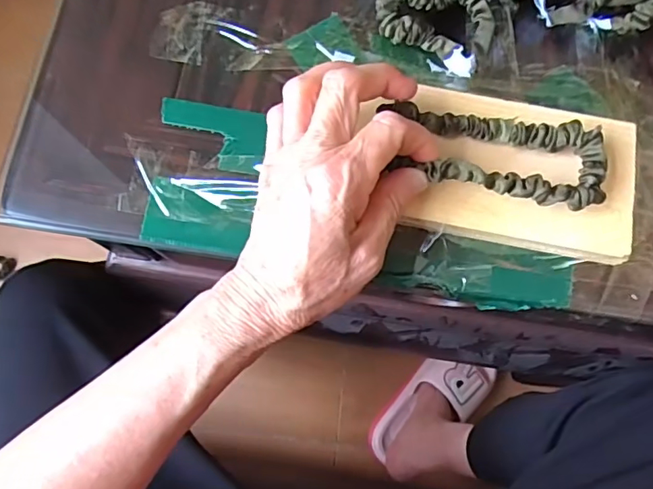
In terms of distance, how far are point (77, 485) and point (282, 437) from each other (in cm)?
69.4

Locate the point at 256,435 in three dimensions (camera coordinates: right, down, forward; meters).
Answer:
(-0.117, 0.317, 0.861)

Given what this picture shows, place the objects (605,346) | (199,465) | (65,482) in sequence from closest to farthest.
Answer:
(65,482), (199,465), (605,346)

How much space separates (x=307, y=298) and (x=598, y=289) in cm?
16.9

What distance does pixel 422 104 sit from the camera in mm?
295

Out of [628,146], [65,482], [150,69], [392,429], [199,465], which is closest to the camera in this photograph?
[65,482]

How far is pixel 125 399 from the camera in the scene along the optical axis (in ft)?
0.763

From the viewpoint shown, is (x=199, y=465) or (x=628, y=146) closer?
(x=628, y=146)

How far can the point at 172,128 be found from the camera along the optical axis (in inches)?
12.46

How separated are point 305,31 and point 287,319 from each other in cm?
19.2

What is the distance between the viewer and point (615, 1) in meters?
0.325

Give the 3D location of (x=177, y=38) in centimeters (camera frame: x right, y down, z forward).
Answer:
(-9.4, -13.1, 32.8)

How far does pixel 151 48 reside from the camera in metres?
0.326

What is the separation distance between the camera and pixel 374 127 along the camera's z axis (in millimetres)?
244

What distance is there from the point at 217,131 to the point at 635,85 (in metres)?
0.262

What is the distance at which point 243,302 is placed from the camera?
0.803 ft

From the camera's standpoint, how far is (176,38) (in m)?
0.328

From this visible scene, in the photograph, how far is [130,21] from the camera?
0.336 metres

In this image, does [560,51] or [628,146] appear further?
[560,51]

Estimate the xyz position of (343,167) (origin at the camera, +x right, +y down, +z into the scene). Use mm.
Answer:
(7, -35, 234)

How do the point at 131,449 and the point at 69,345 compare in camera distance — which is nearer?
the point at 131,449

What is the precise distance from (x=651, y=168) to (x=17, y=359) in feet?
1.592

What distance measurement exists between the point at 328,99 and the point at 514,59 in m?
0.151
